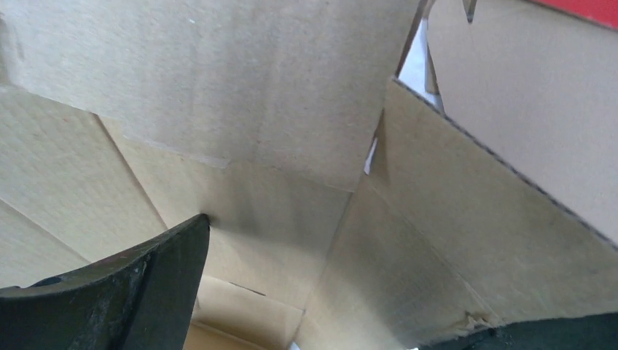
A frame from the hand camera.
How much more remote from the camera is the point at 467,20 than the point at 394,259 (cm)?
Approximately 11.5 centimeters.
which is nearer, the point at 300,112 or the point at 401,312
The point at 300,112.
please estimate depth for the point at 438,117
Report lengths in cm.
Approximately 6.7 centimeters.
How far apart are the point at 438,117 and the point at 166,287 in real space, point to point (cm)?
Approximately 9.5 centimeters.
How far is the point at 300,112 to the point at 467,20 (cm)?
Approximately 19.5 centimeters.
depth of the point at 146,295
Report lengths in cm.
Approximately 8.9 centimeters.
